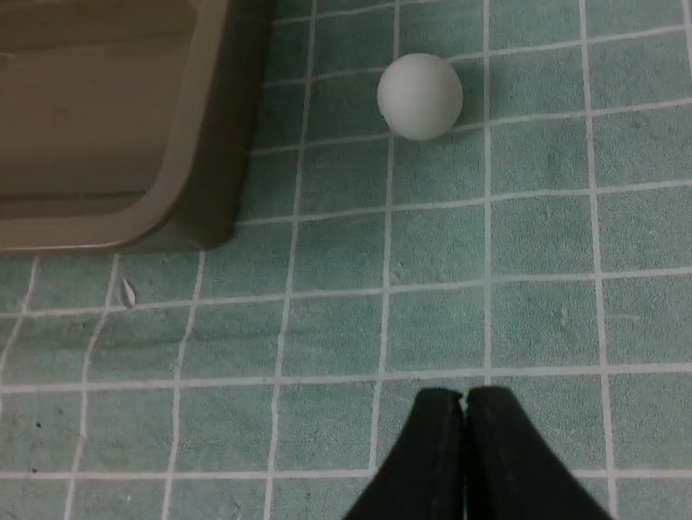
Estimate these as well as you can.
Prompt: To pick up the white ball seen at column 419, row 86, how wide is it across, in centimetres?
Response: The white ball seen at column 419, row 86: about 4.0 centimetres.

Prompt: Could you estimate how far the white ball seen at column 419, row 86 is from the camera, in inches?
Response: 14.6 inches from the camera.

